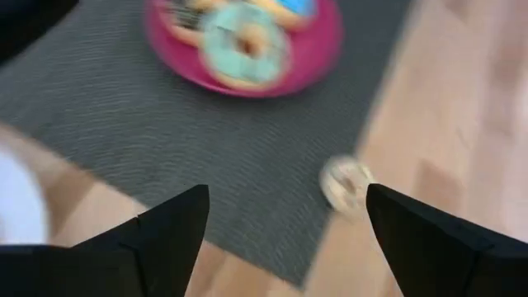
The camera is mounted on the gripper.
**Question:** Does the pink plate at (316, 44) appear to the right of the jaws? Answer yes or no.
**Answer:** Yes.

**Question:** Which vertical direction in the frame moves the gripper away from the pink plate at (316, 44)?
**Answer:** Down.

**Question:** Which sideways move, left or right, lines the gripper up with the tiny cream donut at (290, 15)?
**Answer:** Right.

